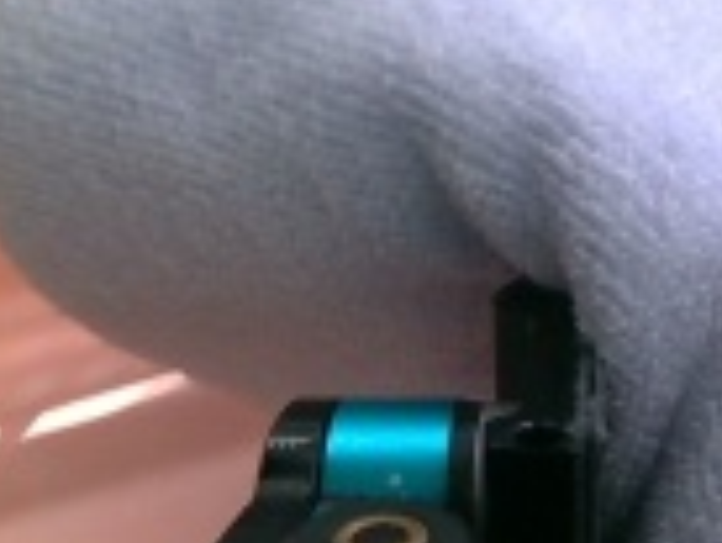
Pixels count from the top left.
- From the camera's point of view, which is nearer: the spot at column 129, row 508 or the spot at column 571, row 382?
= spot at column 571, row 382
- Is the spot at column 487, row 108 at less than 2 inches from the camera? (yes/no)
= no
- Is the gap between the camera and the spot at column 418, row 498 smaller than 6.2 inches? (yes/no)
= yes
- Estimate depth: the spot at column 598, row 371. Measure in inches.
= 3.3
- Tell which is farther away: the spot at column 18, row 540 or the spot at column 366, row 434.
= spot at column 18, row 540
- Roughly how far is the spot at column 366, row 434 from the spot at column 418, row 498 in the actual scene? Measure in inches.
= 0.2
